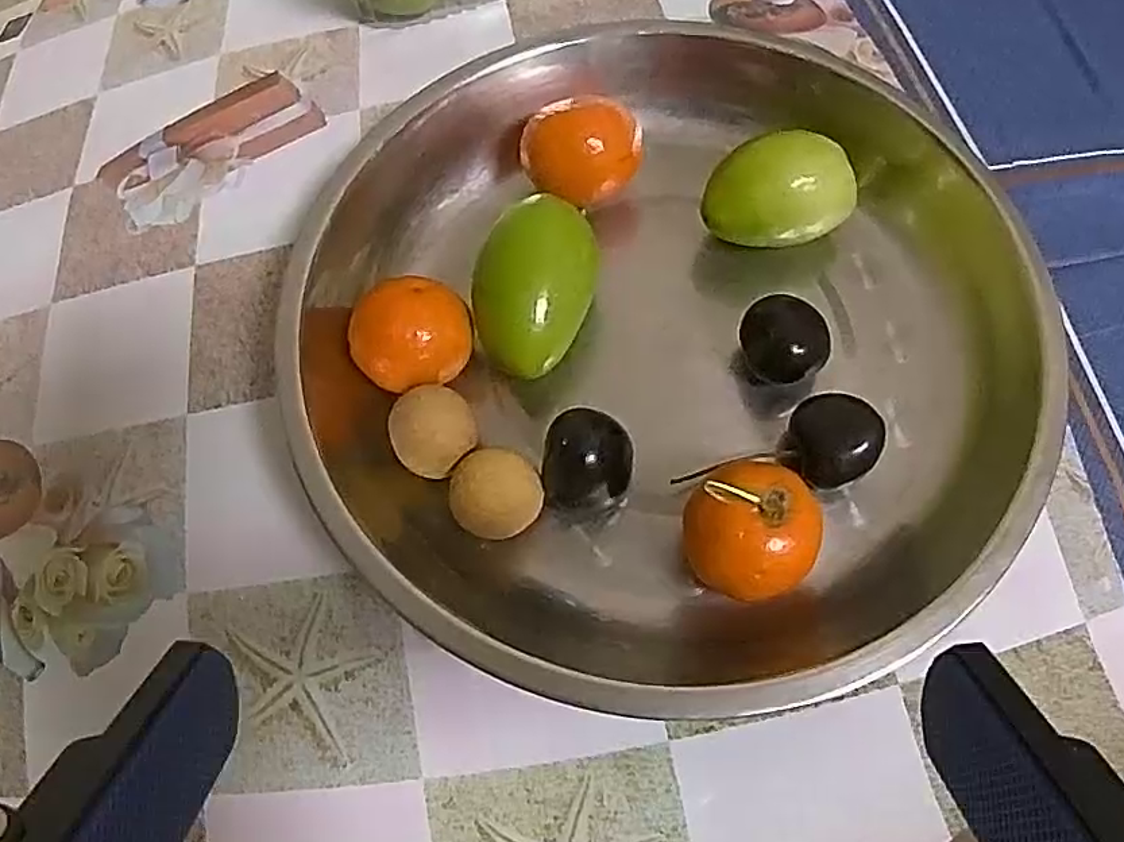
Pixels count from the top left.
Q1. Which side should I shove the metal bowl at (x=933, y=294) from, left or right, so it slides out of the frame across the more distant side edge?
A1. right

Q2. Which would take more copies to span the length of a table: the metal bowl at (x=933, y=294) or the orange at (x=409, y=336)?
A2. the orange

Q3. After mirroring the image top-to-bottom, is the metal bowl at (x=933, y=294) on the left or right side?
A3. right

Q4. If the metal bowl at (x=933, y=294) were set centered on the orange at (x=409, y=336), would some of the orange at (x=409, y=336) still show around it when seen from above?
A4. no

